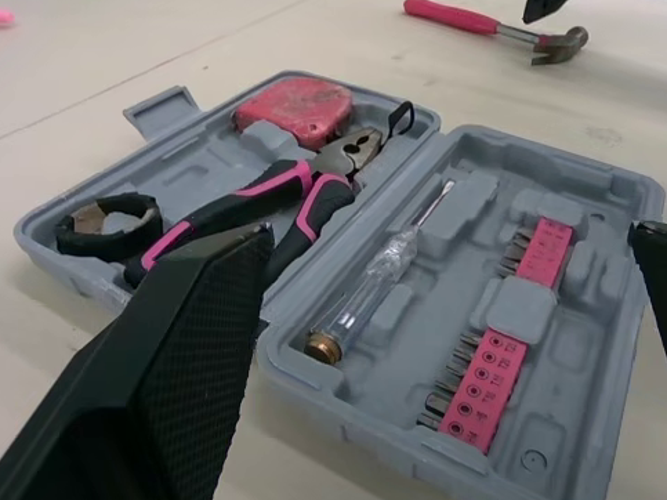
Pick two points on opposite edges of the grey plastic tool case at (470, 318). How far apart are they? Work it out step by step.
Real size ≈ 13.5 cm
Edge pixels: (294, 264), (630, 367)
Size in the image = sqrt((630 - 294)^2 + (367 - 264)^2) = 351 px
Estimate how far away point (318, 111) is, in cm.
31.9
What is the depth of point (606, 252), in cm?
25.2
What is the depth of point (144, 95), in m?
0.370
